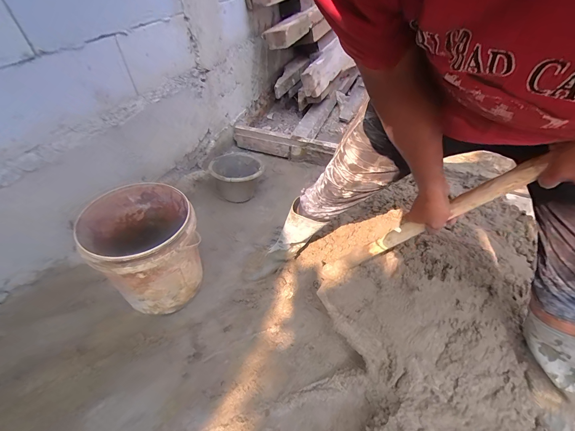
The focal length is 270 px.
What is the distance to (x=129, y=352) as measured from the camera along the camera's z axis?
84.2 cm

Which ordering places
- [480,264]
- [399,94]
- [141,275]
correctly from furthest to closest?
1. [480,264]
2. [141,275]
3. [399,94]

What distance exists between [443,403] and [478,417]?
9.8cm

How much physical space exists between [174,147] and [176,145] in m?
0.016

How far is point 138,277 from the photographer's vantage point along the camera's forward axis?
2.464 feet

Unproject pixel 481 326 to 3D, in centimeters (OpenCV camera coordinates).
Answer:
(51.7, 29.7, 72.9)

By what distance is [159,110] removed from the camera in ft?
3.624

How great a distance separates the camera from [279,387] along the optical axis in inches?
32.25

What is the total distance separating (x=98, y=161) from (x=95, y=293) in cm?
46.8

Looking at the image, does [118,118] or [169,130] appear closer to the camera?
[118,118]

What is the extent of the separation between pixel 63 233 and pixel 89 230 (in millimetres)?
214

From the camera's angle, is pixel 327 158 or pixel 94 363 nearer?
pixel 94 363

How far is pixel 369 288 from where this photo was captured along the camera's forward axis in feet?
2.646

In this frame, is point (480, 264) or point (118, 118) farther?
point (118, 118)

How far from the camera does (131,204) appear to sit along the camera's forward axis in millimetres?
906

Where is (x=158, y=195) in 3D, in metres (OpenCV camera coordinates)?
(-0.450, -0.068, 0.954)

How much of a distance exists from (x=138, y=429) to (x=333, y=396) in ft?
1.766

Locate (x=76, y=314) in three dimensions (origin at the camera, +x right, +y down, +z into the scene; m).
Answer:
(-0.705, 0.330, 0.915)

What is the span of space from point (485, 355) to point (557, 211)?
1.414 ft

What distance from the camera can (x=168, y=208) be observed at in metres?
0.939

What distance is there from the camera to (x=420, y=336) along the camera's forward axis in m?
0.752

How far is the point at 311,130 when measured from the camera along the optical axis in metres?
1.633

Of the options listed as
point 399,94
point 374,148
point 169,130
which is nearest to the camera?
point 399,94
